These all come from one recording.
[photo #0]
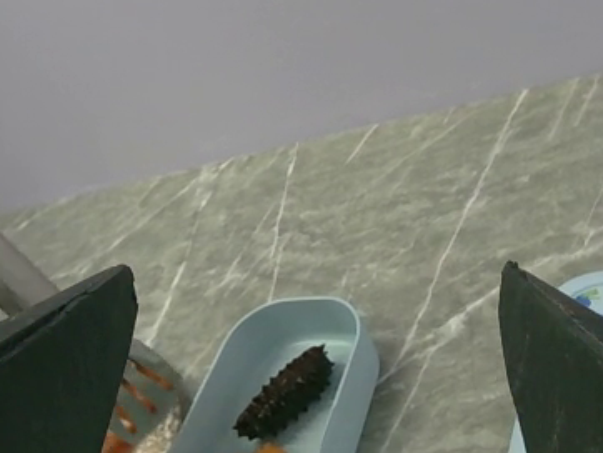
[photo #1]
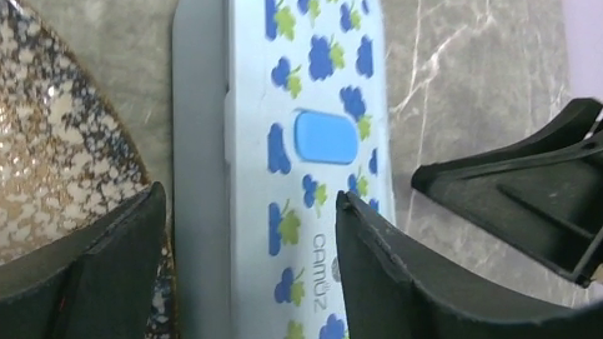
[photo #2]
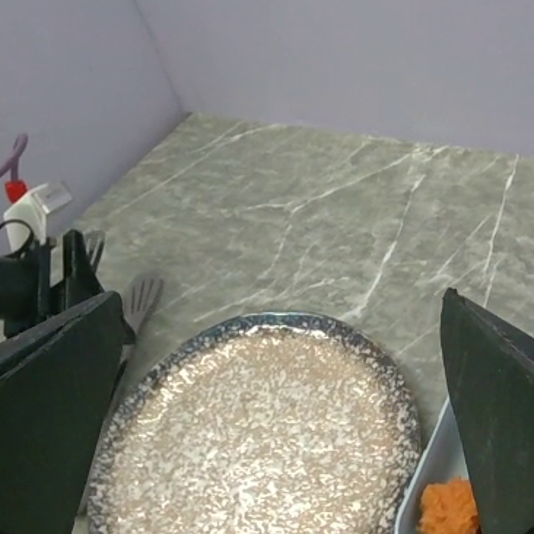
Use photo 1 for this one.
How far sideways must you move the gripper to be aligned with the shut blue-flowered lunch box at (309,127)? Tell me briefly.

About 2.0 cm to the right, I think.

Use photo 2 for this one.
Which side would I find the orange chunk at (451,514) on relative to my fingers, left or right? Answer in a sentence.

That's right.

